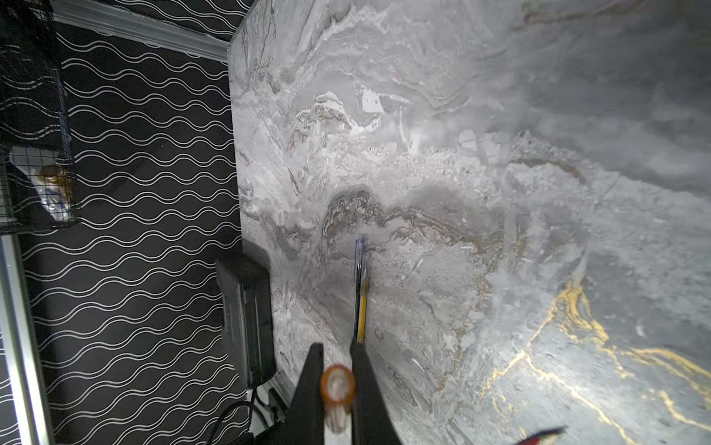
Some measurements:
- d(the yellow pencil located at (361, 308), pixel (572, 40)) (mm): 270
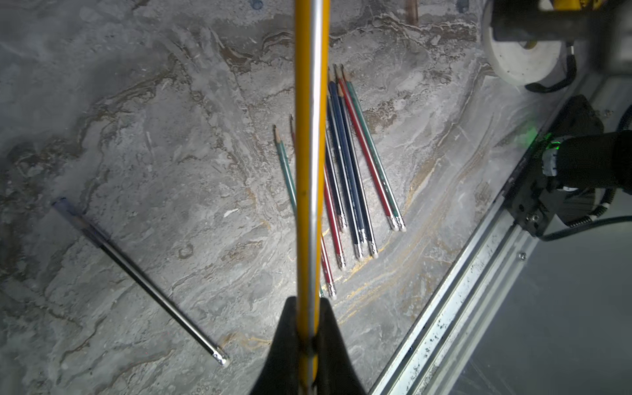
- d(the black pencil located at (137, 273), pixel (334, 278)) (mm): 184
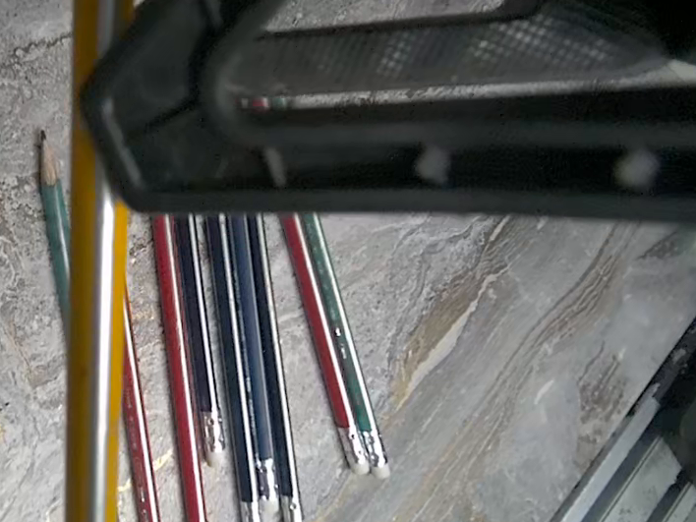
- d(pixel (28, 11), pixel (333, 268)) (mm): 146
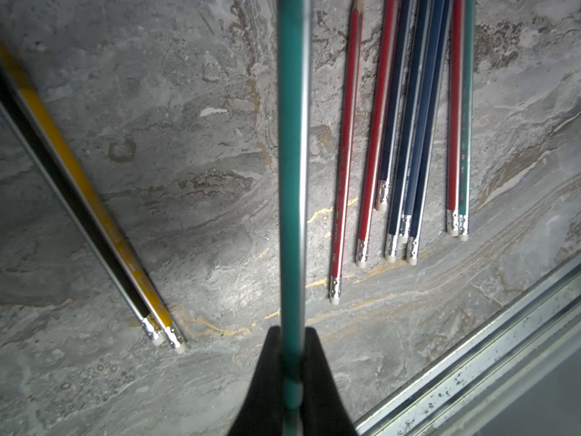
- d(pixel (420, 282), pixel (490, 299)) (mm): 73
